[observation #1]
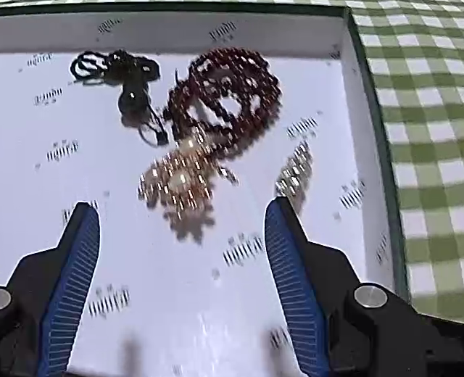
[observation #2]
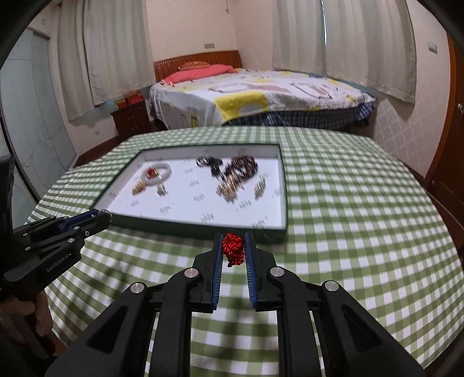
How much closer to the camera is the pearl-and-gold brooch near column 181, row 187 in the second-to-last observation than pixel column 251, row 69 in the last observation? 2086 mm
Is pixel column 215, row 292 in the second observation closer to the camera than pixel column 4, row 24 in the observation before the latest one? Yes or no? yes
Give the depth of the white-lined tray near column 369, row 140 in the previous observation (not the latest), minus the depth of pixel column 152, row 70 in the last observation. -1590 mm
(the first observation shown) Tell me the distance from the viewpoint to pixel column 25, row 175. 215 mm
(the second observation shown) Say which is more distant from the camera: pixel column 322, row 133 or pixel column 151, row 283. pixel column 322, row 133
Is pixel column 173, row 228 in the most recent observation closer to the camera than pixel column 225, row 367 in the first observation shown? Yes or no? no
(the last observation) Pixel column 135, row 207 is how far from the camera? 289 mm
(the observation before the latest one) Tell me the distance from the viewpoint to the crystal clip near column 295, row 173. 210 mm
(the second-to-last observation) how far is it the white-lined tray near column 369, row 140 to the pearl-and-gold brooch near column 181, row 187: 89 mm
